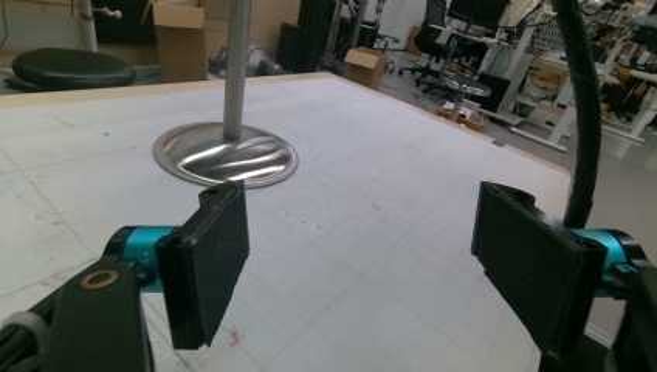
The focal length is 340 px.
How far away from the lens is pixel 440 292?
25.2 centimetres

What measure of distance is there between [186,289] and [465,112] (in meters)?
2.99

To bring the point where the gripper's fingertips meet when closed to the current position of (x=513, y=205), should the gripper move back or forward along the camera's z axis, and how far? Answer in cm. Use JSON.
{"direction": "back", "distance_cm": 2.9}

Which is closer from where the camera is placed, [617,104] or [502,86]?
[502,86]

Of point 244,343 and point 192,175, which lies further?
point 192,175

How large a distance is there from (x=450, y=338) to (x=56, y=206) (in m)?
0.29

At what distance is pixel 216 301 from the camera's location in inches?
3.05

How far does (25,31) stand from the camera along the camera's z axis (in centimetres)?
147.6

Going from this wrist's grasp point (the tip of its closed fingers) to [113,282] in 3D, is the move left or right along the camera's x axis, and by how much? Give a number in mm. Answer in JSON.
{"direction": "left", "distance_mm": 48}

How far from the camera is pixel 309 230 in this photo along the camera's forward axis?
0.28m

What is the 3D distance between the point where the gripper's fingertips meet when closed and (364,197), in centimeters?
23.5

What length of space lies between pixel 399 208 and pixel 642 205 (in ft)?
9.36

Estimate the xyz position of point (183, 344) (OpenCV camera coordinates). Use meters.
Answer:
(-0.031, 0.034, 0.071)

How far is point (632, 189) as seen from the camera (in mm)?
2524

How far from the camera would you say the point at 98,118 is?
0.37 meters

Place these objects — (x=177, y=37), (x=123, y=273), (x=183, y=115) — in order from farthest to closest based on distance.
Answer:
(x=177, y=37) > (x=183, y=115) > (x=123, y=273)

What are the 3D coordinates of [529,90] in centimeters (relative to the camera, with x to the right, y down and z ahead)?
(225.9, -107.7, 376.7)

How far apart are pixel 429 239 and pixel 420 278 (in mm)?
56

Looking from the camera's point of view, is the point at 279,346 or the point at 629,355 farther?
the point at 279,346

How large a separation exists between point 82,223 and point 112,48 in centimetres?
233.5

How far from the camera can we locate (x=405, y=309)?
0.758ft

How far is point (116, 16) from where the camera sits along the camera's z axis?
75.00 inches

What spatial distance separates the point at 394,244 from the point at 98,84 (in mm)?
1097

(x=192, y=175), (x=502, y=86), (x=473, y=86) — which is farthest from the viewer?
(x=502, y=86)

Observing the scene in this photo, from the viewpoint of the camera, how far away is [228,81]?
323mm

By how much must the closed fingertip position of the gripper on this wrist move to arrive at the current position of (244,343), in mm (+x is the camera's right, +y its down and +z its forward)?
(-57, 80, 72)

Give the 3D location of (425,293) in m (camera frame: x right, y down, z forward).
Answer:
(0.071, 0.079, 0.248)
